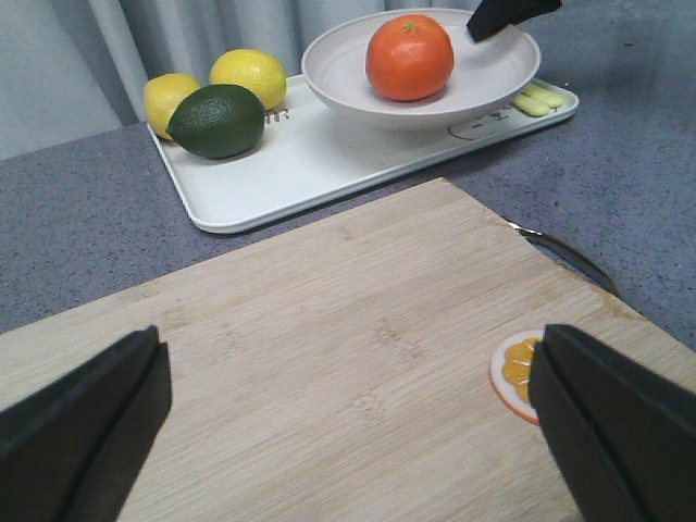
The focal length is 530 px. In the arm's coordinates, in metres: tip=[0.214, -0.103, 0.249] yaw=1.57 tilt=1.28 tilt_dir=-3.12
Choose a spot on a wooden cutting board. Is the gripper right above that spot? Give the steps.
Wooden cutting board: at (332, 343)
Going straight down, the gripper lands: below the picture
Offset right in the picture ≈ -0.012 m
Offset up in the picture ≈ 0.123 m
Picture right, in the arm's axes = (cos(yaw), sin(yaw)) = (cos(1.57), sin(1.57)) = (0.001, 1.000)
Picture up, in the arm's axes = (-sin(yaw), cos(yaw)) = (-1.000, 0.001)
Move = offset right * picture right + offset up * picture up = -0.012 * (0.001, 1.000) + 0.123 * (-1.000, 0.001) = (-0.123, -0.012) m
Goal = tip + move = (0.214, -0.103) + (-0.123, -0.012) = (0.091, -0.115) m
Distance to move = sqrt((-0.123)^2 + (-0.012)^2) = 0.124 m
Lined up (within 0.02 m)? 0.124 >= 0.02, so no
